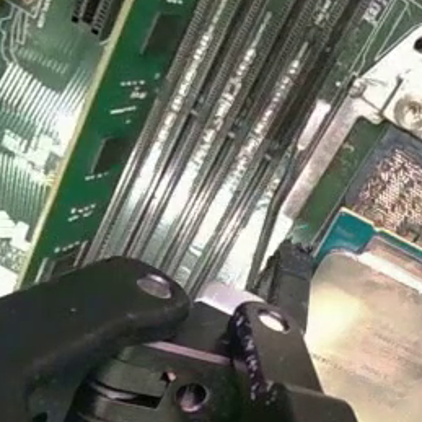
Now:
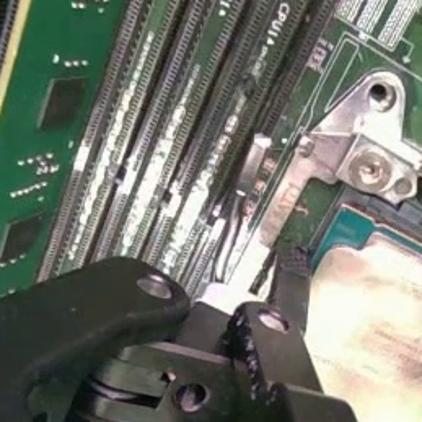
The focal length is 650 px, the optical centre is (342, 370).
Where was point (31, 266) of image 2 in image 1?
[110, 185]
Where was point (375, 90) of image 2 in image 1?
[419, 43]
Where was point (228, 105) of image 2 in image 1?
[293, 50]
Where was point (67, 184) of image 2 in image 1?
[149, 113]
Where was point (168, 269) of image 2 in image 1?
[231, 194]
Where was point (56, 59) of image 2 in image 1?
out of view
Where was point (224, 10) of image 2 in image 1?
out of view
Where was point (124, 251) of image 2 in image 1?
[191, 177]
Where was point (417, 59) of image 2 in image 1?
out of view
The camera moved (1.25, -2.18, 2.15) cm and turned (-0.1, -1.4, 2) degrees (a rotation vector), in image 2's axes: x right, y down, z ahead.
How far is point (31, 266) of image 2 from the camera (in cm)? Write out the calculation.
Match in image 1: (110, 185)
Lens distortion: small
Without the rotation = (110, 185) rotated by (0.1, 1.4, -2) degrees = (121, 193)
Shift in x = 121 - 31 = 90 px
Pixels from centre = 121 - 342 = -221 px
Depth = (focal length * move right - pixels from centre * move ahead) / shift = (650 * 1.25 - (-221) * 2.15) / 90 = (812.5 - (-475.15)) / 90 = 1287.65 / 90 = 14.3 cm
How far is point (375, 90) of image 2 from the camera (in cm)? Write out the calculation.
Match in image 1: (419, 43)
Lens distortion: small
Without the rotation = (419, 43) rotated by (0.1, 1.4, -2) degrees = (424, 38)
Shift in y = 38 - 90 = -52 px
Pixels from centre = 38 - 370 = -332 px
Depth = (focal length * move down - pixels from centre * move ahead) / shift = (650 * (-2.18) - (-332) * 2.15) / (-52) = (-1417 - (-713.8)) / (-52) = -703.2 / (-52) = 13.5 cm
